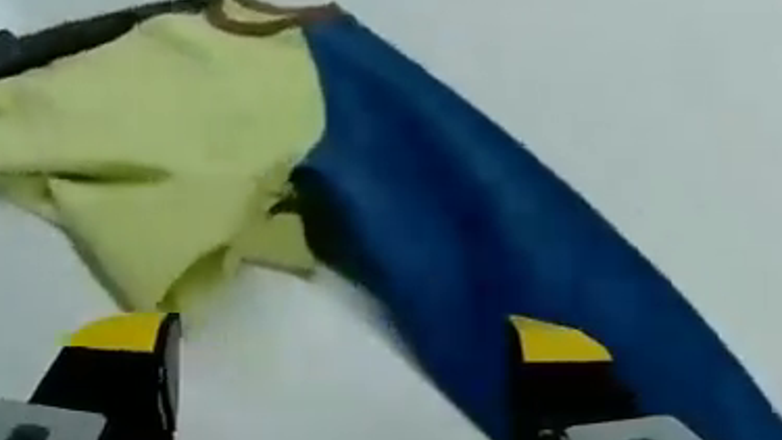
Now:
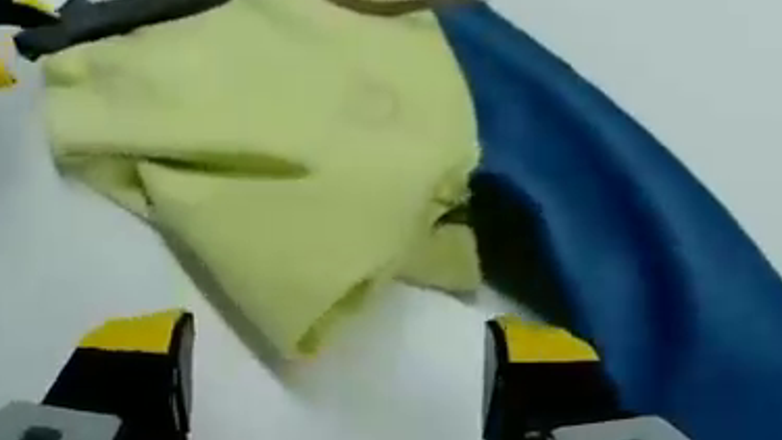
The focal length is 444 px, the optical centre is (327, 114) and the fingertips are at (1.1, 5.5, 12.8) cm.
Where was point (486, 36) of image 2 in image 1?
[349, 49]
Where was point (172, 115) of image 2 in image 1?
[78, 136]
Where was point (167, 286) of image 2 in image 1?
[78, 286]
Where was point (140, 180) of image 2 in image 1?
[52, 194]
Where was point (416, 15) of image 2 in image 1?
[286, 33]
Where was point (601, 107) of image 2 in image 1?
[451, 107]
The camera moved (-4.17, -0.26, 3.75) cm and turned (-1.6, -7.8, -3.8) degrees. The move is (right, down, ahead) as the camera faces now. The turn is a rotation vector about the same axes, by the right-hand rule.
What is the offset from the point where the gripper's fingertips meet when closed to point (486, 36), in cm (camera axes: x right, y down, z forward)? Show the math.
In image 1: (349, 49)
Lens distortion: too large to triangulate
Depth by eye ≈ 27.7 cm
Right of the camera ≈ 10.5 cm
Down from the camera ≈ -5.1 cm
From the fingertips = (right, down, depth) − fingertips = (10.5, -5.1, 27.7) − (1.1, 5.5, 12.8) = (9.4, -10.6, 14.9) cm
Is that point where the fingertips would close? no
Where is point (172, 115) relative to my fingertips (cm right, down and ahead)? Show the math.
In image 1: (78, 136)
Lens distortion: too large to triangulate
Depth by eye ≈ 27.1 cm
Right of the camera ≈ -9.9 cm
Down from the camera ≈ 0.1 cm
From the fingertips = (right, down, depth) − fingertips = (-9.9, 0.1, 27.1) − (1.1, 5.5, 12.8) = (-11.0, -5.4, 14.3) cm
Is that point where the fingertips would close? no
